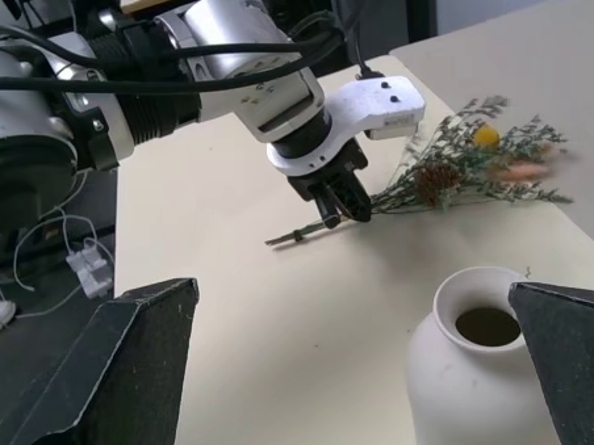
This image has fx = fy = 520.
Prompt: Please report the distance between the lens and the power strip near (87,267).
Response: roughly 1486 mm

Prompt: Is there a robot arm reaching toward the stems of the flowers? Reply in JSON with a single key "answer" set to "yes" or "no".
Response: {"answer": "yes"}

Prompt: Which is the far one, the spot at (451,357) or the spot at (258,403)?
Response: the spot at (258,403)

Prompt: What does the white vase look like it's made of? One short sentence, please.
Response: It looks like it's made of ceramic.

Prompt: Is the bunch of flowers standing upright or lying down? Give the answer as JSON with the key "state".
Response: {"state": "lying down"}

